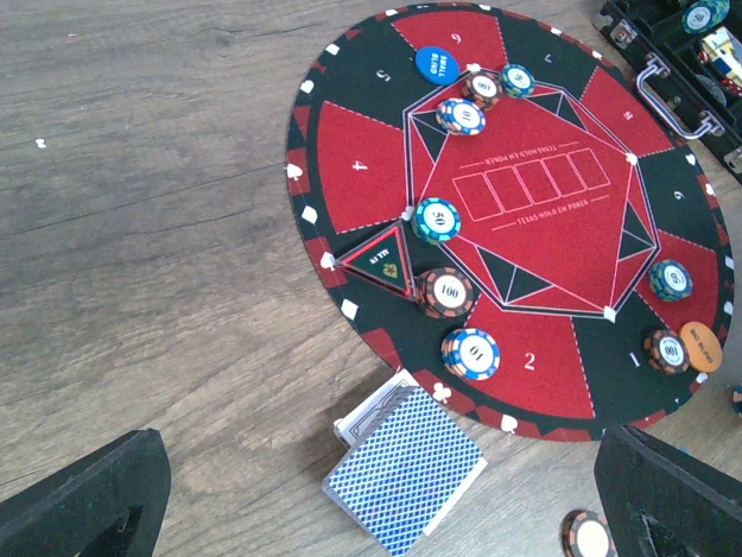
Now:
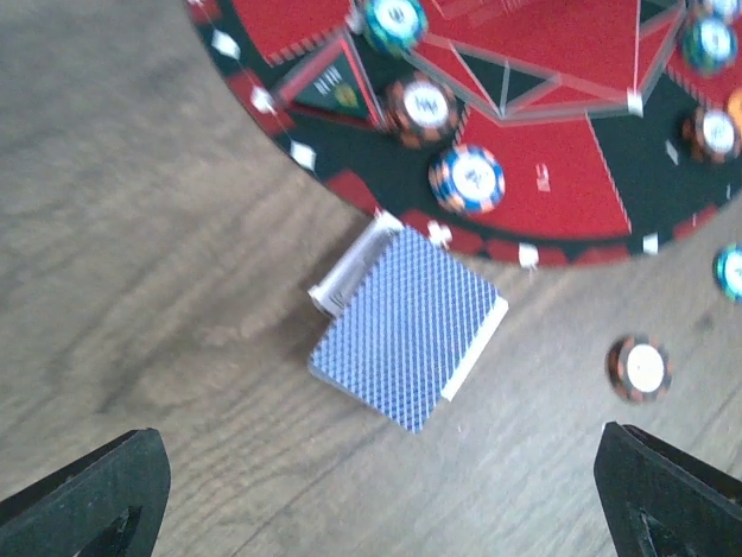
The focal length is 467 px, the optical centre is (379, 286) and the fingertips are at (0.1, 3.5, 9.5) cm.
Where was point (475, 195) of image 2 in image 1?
[475, 366]
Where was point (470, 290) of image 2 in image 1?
[460, 447]
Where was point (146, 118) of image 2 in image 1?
[239, 257]
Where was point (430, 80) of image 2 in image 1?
[455, 269]
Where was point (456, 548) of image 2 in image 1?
out of view
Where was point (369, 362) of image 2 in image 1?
[372, 491]
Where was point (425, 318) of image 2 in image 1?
[421, 464]
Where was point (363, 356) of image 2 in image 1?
[368, 486]
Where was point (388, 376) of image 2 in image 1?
[385, 506]
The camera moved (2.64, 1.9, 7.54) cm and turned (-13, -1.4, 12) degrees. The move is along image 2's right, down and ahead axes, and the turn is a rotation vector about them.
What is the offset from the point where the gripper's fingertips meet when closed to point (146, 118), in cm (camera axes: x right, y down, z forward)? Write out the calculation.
Same point in image 1: (239, 257)
Lens distortion: small
With the camera's turn undone = (239, 257) rotated by (13, 1.4, -12) degrees = (233, 179)
Shift in x = 233 - 146 = 87 px
Pixels from centre = 233 - 379 = -146 px
Depth = (focal length * move right - pixels from centre * move ahead) / shift = (467 * 2.64 - (-146) * 7.54) / 87 = (1232.88 - (-1100.84)) / 87 = 2333.72 / 87 = 26.8 cm
Right of the camera ≈ -13.6 cm
Down from the camera ≈ -9.8 cm
From the fingertips = (right, down, depth) - fingertips = (-13.6, -9.8, 26.8) - (0.1, 3.5, 9.5) = (-13.7, -13.3, 17.3) cm
Between the fingers? no
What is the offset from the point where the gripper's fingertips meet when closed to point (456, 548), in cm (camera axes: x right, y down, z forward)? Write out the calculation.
Same point in image 1: out of view, so can't triangulate
Depth by eye ≈ 25.2 cm
Right of the camera ≈ 4.2 cm
Down from the camera ≈ 14.3 cm
From the fingertips = (right, down, depth) - fingertips = (4.2, 14.3, 25.2) - (0.1, 3.5, 9.5) = (4.1, 10.8, 15.7) cm
Between the fingers? no
